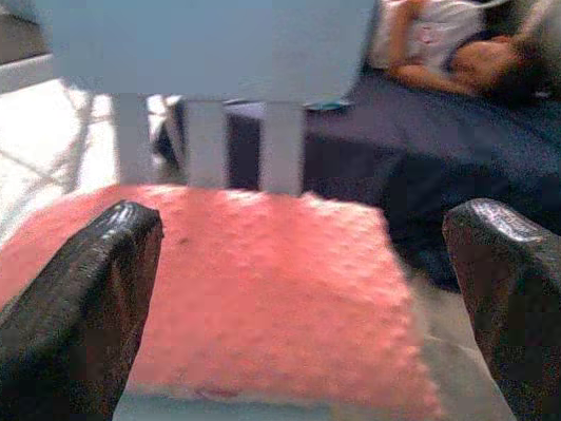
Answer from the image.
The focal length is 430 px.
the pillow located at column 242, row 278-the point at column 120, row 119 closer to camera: the pillow located at column 242, row 278
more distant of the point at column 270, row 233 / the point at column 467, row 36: the point at column 467, row 36
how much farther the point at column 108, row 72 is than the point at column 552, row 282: 16 in
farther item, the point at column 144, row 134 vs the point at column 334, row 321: the point at column 144, row 134
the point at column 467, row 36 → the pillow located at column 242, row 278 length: 37 in
